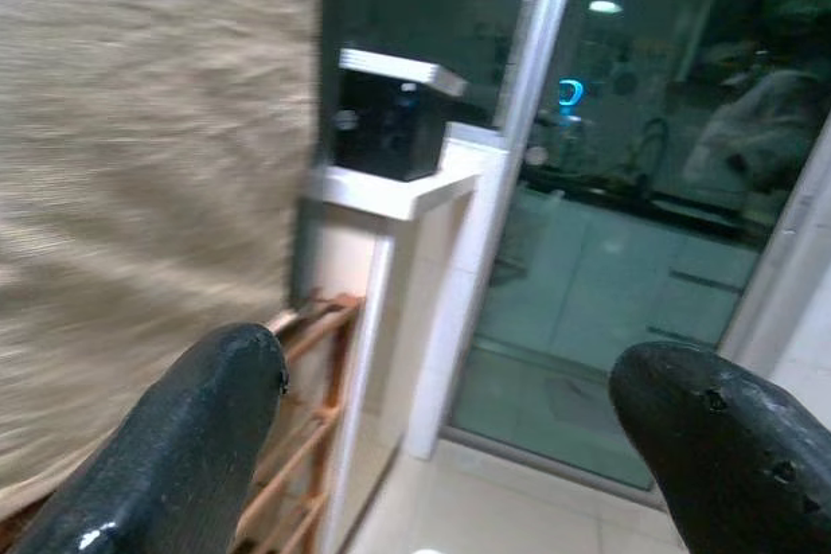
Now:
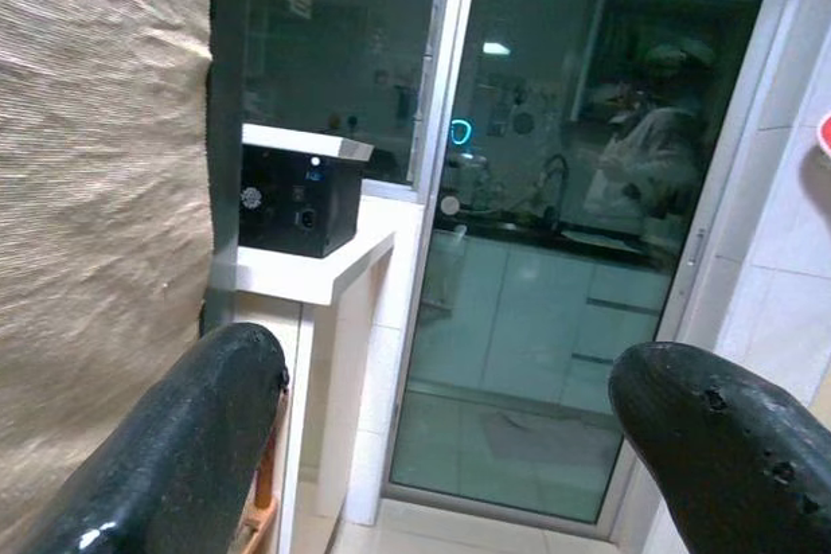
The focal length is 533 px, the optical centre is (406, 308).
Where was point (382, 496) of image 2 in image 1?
[440, 436]
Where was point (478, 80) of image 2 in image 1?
[581, 36]
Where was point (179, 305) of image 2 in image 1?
[279, 186]
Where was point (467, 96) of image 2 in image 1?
[569, 53]
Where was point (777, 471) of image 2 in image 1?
on the gripper
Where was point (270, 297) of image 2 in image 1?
[355, 211]
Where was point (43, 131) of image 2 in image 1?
out of view
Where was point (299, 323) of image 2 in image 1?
[380, 240]
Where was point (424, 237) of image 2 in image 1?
[507, 184]
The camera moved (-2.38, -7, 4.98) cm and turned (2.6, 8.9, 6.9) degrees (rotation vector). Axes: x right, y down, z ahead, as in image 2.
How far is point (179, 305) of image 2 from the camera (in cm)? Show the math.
In image 1: (279, 186)
Lens distortion: small
Without the rotation = (279, 186) rotated by (-2.6, -8.9, -6.9) degrees = (176, 227)
Parallax in y = 227 - 305 = -78 px
Pixels from centre = 227 - 308 = -81 px
Depth = (focal length × move down - pixels from centre × move ahead) / parallax = (533 × (-7) - (-81) × 4.98) / (-78) = (-3731 - (-403.38)) / (-78) = -3327.62 / (-78) = 42.7 cm
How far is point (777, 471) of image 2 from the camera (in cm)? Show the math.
In image 1: it moves with the camera, so can't triangulate
Depth by eye ≈ 6.4 cm
